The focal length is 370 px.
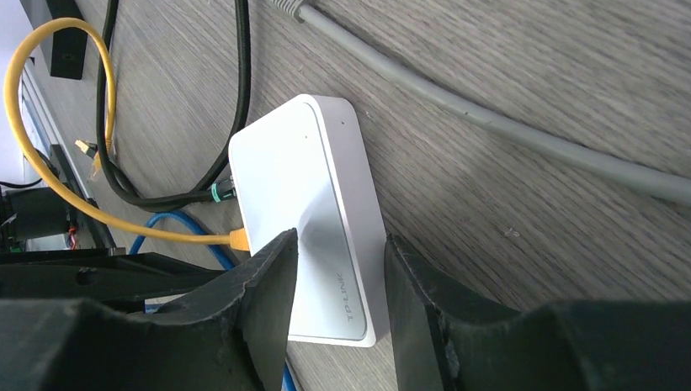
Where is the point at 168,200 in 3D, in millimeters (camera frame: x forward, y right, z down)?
(262, -128, 4)

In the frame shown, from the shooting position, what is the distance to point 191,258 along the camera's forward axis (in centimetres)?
27.7

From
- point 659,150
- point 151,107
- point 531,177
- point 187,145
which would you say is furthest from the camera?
point 151,107

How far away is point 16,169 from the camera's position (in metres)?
0.66

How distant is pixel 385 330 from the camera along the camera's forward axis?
0.14 m

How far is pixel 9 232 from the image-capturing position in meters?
0.41

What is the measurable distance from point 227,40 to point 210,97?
0.125 feet

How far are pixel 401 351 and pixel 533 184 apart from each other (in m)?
0.07

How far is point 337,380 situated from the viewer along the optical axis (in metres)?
0.19

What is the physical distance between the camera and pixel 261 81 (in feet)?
0.64

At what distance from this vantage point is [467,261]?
5.18 inches

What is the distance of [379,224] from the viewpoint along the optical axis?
149mm

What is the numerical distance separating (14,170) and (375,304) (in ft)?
2.66

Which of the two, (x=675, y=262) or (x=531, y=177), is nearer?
(x=675, y=262)

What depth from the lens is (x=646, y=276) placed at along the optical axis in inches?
3.86

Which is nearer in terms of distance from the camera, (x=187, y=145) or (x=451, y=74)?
(x=451, y=74)

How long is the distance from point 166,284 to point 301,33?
0.15m

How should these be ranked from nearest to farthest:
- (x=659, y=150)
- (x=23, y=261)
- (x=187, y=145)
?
1. (x=659, y=150)
2. (x=23, y=261)
3. (x=187, y=145)

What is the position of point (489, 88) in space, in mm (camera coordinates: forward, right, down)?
(119, 47, -35)

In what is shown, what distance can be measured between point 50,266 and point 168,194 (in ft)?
0.42

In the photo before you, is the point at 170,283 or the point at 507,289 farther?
the point at 170,283

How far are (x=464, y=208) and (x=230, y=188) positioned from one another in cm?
13.9

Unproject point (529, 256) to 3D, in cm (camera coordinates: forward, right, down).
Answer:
(11.7, 6.0, 2.0)
